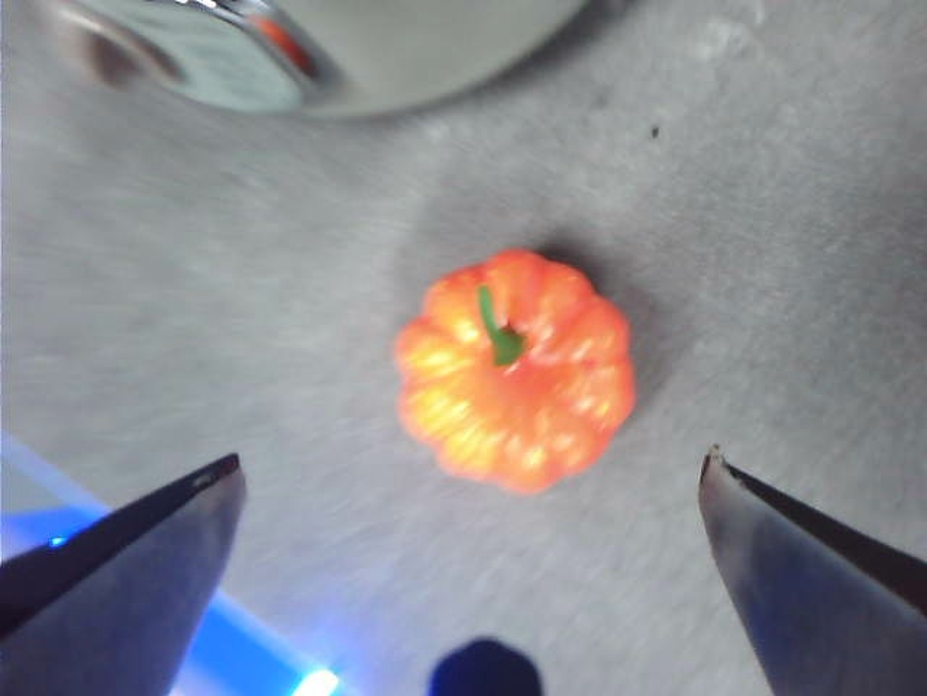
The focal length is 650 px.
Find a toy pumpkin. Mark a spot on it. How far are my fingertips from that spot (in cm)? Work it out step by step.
Where the fingertips would meet: at (474, 472), depth ≈ 13.4 cm
Toy pumpkin: at (514, 370), depth ≈ 21.7 cm
Ahead = object depth − fingertip depth = 21.7 − 13.4 = 8.3 cm
Right of the fingertips ≈ 1.3 cm
Down from the fingertips ≈ -1.8 cm
Distance = √(ahead² + right² + down²) = √(8.3² + 1.3² + (-1.8)²) = 8.6 cm
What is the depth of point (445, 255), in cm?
26.7
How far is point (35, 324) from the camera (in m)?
0.296
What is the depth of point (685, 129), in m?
0.255
